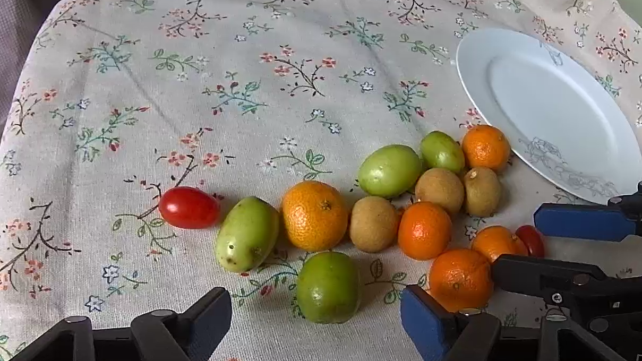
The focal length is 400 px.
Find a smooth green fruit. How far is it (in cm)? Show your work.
Pixel: (328, 286)
Edges: (328, 251), (328, 323)
Span in the image = 323 - 251 = 72 px
Real span ≈ 3.2 cm
Depth = focal length · real span / span in the image = 400 · 3.2 / 72 = 17.8 cm
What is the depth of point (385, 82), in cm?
27.7
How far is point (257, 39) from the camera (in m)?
0.286
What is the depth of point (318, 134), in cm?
24.2
